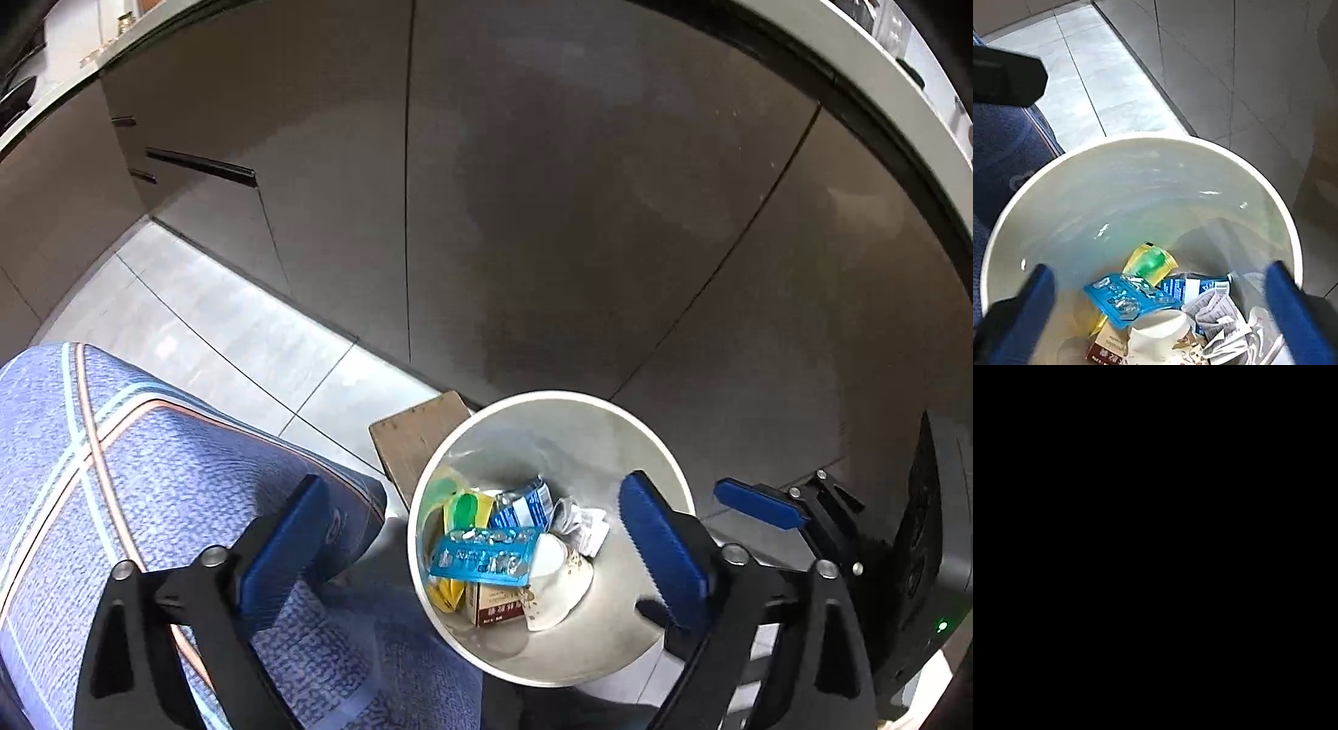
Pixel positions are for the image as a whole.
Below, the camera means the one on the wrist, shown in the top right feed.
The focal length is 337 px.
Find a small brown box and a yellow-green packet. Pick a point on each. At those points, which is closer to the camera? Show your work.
Small brown box: pixel (1103, 348), depth ≈ 29.5 cm
Yellow-green packet: pixel (1152, 261), depth ≈ 34.4 cm
Depths: 29.5 < 34.4
Answer: small brown box
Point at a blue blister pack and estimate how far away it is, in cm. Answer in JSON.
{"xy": [1120, 296], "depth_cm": 29.2}
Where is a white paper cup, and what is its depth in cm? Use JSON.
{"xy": [1166, 356], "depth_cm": 24.8}
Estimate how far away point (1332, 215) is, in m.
0.396
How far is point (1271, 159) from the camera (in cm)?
50.7
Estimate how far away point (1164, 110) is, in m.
0.975
